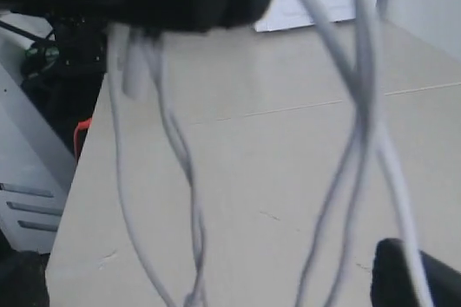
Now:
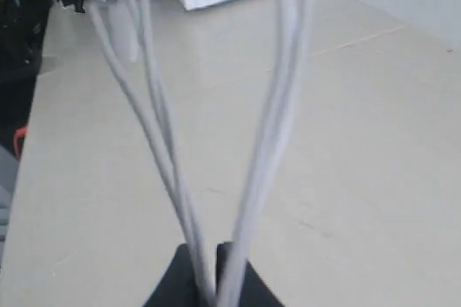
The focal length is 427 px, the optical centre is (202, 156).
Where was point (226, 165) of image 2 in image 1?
[283, 188]
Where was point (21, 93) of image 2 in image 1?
[85, 89]
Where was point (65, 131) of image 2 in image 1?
[126, 131]
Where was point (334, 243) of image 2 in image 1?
hidden
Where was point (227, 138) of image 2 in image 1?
[286, 161]
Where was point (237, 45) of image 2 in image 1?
[305, 72]
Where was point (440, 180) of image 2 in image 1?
out of view
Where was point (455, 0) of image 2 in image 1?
out of view
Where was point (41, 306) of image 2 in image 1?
[86, 296]
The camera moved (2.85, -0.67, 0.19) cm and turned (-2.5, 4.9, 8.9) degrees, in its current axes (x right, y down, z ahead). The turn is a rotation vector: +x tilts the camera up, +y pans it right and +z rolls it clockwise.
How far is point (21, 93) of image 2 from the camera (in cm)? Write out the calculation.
In image 1: (85, 89)
Lens distortion: small
Without the rotation = (85, 89) rotated by (2.5, -4.9, -8.9) degrees = (33, 90)
Disparity in x = 33 - 21 = 12 px
Pixels from centre = 33 - 202 = -169 px
Depth = (focal length * move right - pixels from centre * move ahead) / disparity = (427 * 2.85 - (-169) * 0.19) / 12 = (1216.95 - (-32.11)) / 12 = 1249.06 / 12 = 104.1 cm
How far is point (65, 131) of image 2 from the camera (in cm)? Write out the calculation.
In image 1: (126, 131)
Lens distortion: small
Without the rotation = (126, 131) rotated by (2.5, -4.9, -8.9) degrees = (83, 127)
Disparity in x = 83 - 65 = 18 px
Pixels from centre = 83 - 202 = -119 px
Depth = (focal length * move right - pixels from centre * move ahead) / disparity = (427 * 2.85 - (-119) * 0.19) / 18 = (1216.95 - (-22.61)) / 18 = 1239.56 / 18 = 68.9 cm
